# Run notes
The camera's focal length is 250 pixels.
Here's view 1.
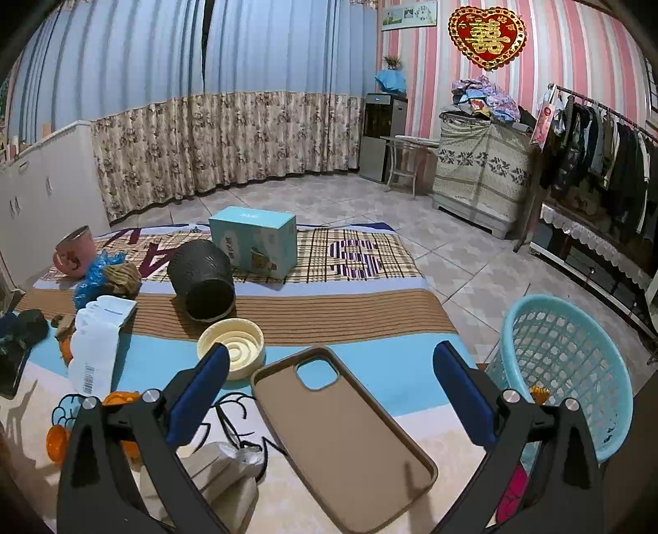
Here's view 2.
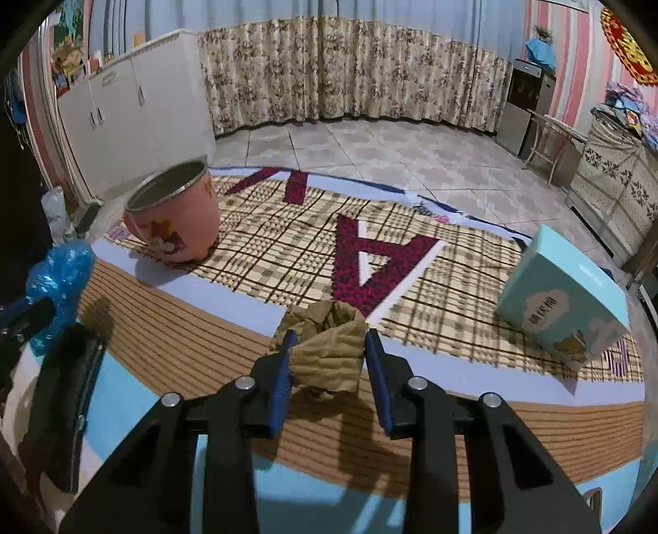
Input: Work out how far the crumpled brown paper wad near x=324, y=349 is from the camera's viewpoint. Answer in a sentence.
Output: It's 0.3 ft away.
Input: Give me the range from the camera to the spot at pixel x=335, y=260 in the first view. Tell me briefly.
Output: Close to 1.2 ft.
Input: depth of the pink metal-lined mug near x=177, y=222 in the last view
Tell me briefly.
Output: Maybe 0.5 ft.
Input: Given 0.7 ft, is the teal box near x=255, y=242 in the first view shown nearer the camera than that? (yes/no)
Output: no
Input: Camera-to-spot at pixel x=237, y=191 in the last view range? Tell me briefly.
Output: Roughly 0.9 ft from the viewpoint.
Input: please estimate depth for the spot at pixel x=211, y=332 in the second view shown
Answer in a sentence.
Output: The camera is 0.5 ft from the spot at pixel x=211, y=332 in the second view shown.
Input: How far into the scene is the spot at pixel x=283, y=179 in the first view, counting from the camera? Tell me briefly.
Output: Around 8.5 ft.
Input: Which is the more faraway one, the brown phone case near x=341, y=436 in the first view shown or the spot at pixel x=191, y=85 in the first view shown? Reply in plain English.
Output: The spot at pixel x=191, y=85 in the first view shown, by depth.
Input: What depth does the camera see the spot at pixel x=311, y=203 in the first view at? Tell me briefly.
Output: Roughly 6.5 ft.
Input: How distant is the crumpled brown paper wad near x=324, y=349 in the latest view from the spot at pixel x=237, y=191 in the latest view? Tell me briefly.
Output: About 0.8 ft, straight-line.
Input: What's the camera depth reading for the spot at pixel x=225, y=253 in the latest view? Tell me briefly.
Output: Somewhere near 0.7 ft.
